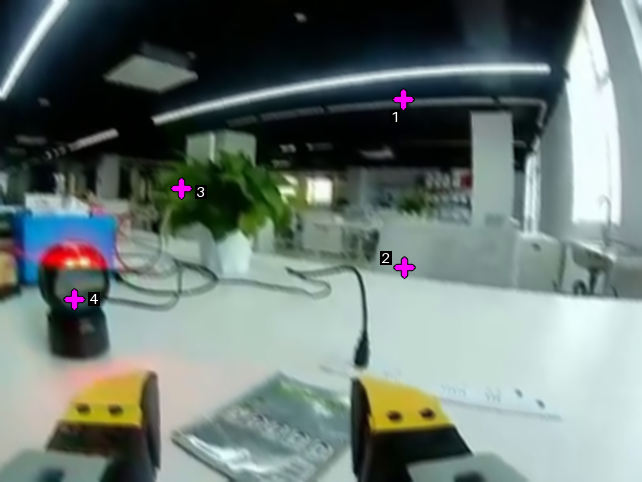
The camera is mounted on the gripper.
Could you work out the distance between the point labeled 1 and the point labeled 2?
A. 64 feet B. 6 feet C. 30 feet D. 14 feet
D

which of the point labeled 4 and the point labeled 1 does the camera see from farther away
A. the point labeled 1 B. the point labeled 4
A

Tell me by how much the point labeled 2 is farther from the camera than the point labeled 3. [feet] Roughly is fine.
1 foot

